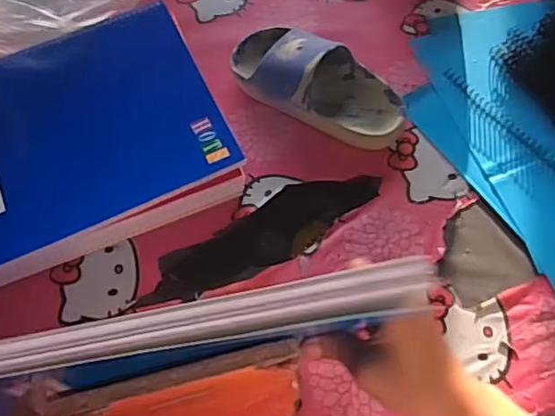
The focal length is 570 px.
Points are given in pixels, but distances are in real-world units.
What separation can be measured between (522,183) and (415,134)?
103mm

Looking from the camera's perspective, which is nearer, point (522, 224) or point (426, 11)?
point (522, 224)

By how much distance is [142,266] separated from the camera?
49.4 centimetres

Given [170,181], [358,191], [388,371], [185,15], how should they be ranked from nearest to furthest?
[388,371]
[170,181]
[358,191]
[185,15]

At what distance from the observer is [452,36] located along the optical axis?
599 mm

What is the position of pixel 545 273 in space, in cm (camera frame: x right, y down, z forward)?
(22.3, 5.1, 50.6)

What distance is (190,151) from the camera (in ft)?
1.586

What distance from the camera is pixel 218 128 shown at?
488mm

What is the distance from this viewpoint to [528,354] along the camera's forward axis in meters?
0.480

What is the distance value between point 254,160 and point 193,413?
0.222m

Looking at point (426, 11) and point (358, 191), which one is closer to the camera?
point (358, 191)

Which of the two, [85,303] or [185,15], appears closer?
[85,303]

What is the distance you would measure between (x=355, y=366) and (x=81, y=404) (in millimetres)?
177

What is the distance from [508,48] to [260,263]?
0.338 meters

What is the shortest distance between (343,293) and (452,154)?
30.8 centimetres

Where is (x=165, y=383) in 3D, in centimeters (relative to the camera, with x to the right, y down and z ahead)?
(-6.9, 10.4, 35.5)

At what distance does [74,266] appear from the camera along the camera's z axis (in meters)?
0.492

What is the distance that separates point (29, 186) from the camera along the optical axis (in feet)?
1.538

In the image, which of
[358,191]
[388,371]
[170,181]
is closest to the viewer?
[388,371]

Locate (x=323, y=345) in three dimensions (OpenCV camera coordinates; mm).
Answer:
(30, 93, 415)

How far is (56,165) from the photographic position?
47.9 centimetres

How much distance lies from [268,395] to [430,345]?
0.454 ft

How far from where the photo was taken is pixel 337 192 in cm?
52.7
